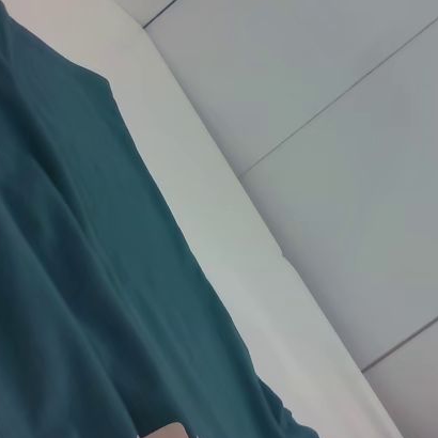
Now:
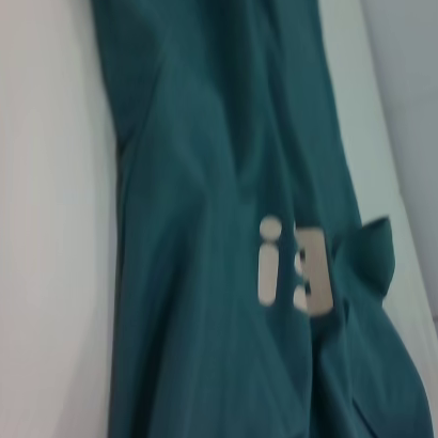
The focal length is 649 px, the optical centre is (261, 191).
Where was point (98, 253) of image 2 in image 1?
out of view
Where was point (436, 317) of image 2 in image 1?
[365, 368]
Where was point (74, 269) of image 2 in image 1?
out of view
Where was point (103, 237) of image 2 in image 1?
out of view
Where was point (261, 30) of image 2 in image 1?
[36, 195]
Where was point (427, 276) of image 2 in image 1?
[341, 328]
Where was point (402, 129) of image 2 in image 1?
[262, 188]
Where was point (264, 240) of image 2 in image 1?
out of view
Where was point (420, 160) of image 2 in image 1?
[290, 213]
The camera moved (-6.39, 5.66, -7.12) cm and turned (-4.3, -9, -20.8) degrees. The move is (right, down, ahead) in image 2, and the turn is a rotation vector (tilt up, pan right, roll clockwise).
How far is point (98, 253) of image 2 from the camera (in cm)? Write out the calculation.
Same point in image 1: out of view, so can't triangulate
Estimated depth ≈ 24.3 cm
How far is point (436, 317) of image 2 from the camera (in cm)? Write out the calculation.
Same point in image 1: (365, 368)
Lens distortion: small
Without the rotation = (365, 368) rotated by (4.3, 9, 20.8) degrees = (405, 366)
Shift in y = 366 − 317 = 49 px
Pixels from centre = 366 − 191 = 175 px
Depth = (focal length × move down − pixels from centre × move ahead) ÷ shift = (649 × 5.66 − 175 × (-7.12)) ÷ 49 = (3673.34 − (-1246)) ÷ 49 = 4919.34 ÷ 49 = 100.4 cm
